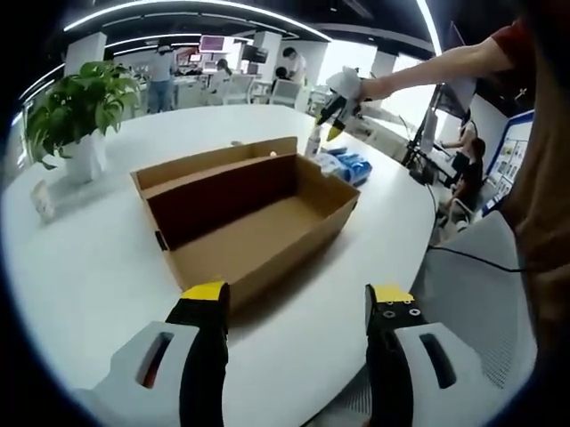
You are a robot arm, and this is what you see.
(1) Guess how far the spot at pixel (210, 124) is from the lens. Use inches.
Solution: 26.4 inches
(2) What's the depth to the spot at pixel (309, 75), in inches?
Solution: 192.1 inches
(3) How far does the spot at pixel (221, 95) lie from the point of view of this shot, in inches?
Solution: 87.1 inches
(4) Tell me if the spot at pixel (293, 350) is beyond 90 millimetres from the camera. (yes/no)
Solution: Yes
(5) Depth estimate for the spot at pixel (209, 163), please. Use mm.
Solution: 386 millimetres
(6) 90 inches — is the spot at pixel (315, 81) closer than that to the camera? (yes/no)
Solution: No
